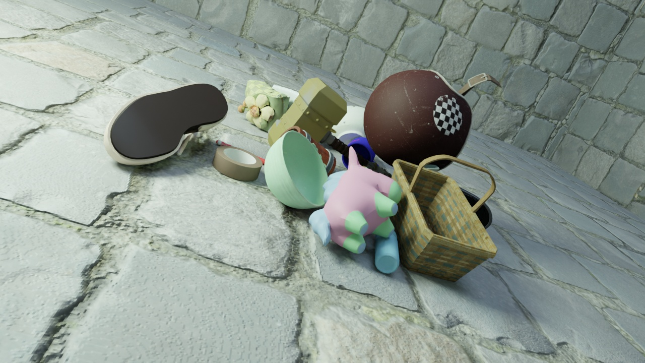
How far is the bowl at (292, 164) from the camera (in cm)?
86.0
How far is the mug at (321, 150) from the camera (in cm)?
96.8
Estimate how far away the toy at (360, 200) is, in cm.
81.7
